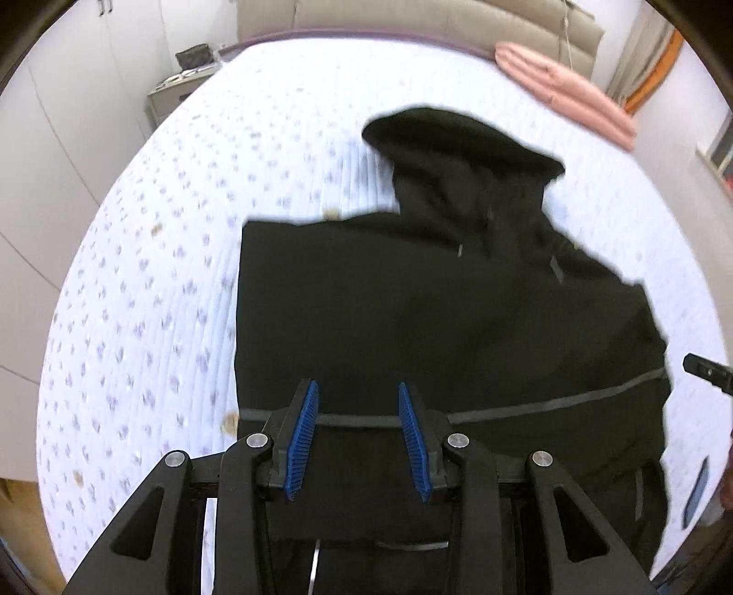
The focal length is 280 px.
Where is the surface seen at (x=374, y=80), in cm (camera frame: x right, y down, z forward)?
(2.9, -55.4, 50.8)

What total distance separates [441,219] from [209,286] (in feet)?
0.82

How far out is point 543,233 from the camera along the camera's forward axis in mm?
284

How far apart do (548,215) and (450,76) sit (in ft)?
2.04

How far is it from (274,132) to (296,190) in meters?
0.17

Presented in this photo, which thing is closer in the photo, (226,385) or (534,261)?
(226,385)

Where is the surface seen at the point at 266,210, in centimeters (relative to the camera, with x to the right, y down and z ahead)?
(-10.9, -11.5, 29.2)

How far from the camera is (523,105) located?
1.912ft

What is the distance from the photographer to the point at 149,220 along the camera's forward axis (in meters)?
0.29

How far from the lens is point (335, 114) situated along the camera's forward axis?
1.328ft

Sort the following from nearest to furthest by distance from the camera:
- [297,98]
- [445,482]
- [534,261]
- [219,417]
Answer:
[445,482], [219,417], [534,261], [297,98]

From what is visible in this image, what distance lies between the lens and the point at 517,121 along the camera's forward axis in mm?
498

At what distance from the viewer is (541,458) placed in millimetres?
65

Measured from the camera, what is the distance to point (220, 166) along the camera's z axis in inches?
13.09

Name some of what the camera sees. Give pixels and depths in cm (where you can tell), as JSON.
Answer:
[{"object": "bed", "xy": [160, 298], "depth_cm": 23.7}, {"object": "nightstand", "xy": [179, 92]}, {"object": "folded pink cloth", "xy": [563, 87]}, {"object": "padded headboard", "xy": [412, 18]}, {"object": "black hooded jacket", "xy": [412, 298]}]

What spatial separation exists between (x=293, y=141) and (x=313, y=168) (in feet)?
0.28

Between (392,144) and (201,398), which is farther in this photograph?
(392,144)

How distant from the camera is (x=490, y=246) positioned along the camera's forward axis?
0.903ft
